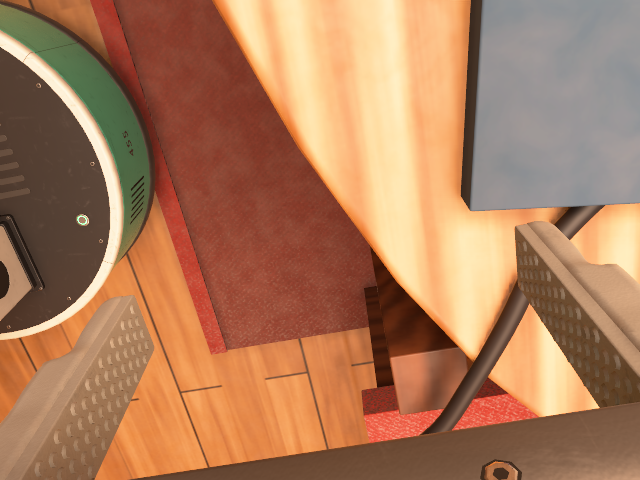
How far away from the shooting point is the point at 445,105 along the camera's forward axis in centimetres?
36.8

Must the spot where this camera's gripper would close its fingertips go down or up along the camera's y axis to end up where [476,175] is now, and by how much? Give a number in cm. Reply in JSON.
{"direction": "up", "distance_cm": 5.6}

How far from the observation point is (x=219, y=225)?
1.187 meters

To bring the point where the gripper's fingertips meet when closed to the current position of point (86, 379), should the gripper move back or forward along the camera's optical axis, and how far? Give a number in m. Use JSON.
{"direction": "back", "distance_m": 0.034}

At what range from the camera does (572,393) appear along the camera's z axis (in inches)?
18.41

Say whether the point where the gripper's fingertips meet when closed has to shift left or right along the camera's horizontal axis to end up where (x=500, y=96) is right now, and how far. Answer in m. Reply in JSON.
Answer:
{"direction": "right", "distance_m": 0.108}

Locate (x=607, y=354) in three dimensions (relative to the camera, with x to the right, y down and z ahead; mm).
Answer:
(55, 22, 106)

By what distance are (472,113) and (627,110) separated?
93mm

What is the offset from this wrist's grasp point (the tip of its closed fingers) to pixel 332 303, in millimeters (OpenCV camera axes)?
(27, 130, 1102)

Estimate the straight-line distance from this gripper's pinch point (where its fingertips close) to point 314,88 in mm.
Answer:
230

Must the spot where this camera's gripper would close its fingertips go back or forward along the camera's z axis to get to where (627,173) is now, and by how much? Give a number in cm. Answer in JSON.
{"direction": "forward", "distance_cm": 19.3}

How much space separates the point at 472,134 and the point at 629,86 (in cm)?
9.5

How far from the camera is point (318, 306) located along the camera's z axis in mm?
1270

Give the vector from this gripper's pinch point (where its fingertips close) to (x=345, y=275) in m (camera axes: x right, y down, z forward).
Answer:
(0.055, 0.064, 1.072)

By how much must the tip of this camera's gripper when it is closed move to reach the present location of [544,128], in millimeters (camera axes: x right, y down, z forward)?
(138, -84, 181)

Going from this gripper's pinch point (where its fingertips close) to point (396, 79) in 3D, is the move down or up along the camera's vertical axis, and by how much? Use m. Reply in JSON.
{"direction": "up", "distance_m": 0.119}

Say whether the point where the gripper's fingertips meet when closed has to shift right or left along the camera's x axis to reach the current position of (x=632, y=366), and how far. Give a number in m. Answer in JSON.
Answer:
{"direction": "right", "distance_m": 0.053}

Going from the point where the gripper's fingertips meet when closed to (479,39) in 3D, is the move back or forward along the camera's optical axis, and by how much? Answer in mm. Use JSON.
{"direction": "forward", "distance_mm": 162}

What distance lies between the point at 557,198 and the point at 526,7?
122 millimetres

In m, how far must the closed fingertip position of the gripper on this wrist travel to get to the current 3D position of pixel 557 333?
0.064
